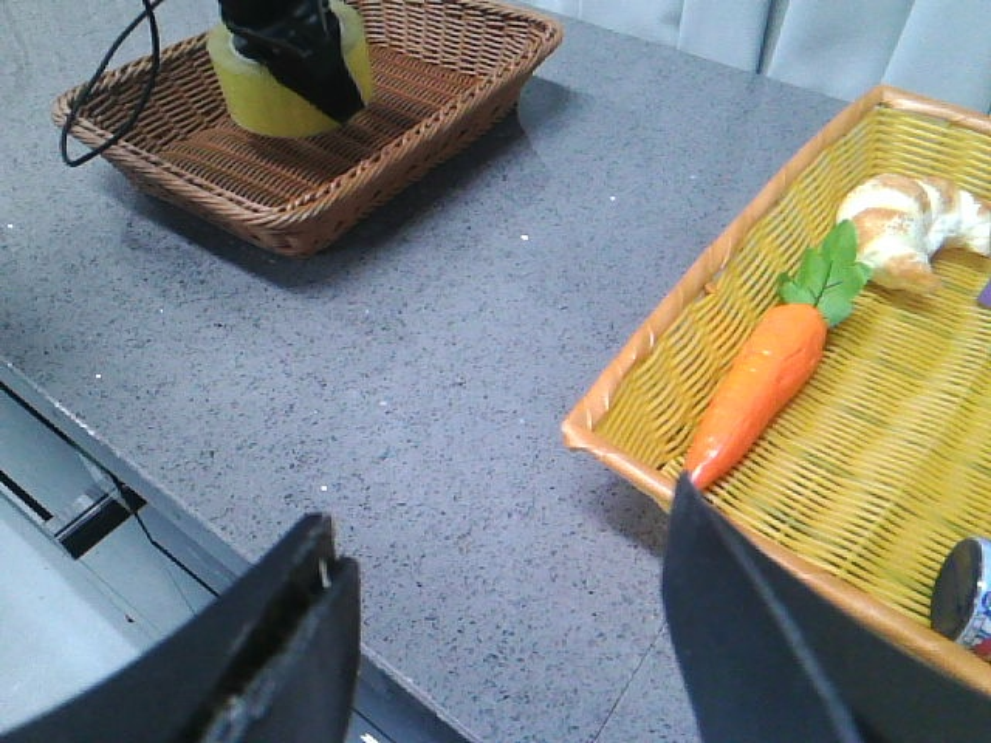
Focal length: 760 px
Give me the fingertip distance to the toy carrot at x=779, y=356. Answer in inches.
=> 13.0
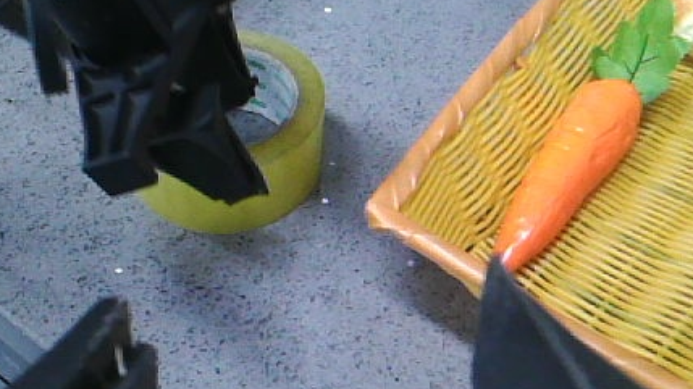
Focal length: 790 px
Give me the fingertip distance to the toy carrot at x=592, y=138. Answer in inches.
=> 12.9
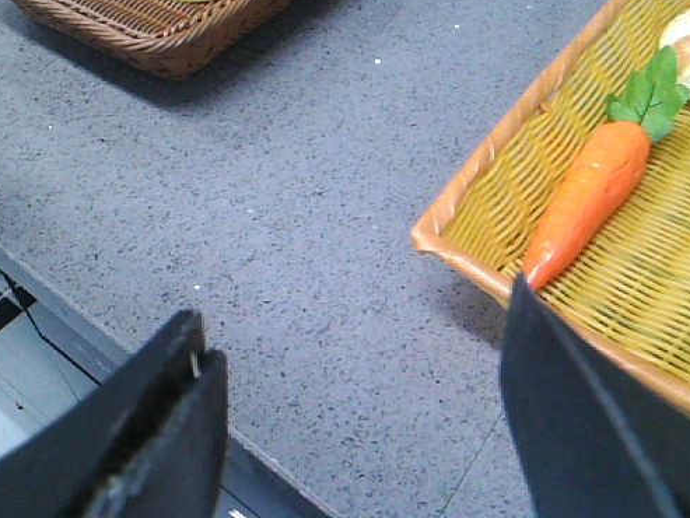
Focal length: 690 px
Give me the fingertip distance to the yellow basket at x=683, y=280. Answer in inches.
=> 13.3
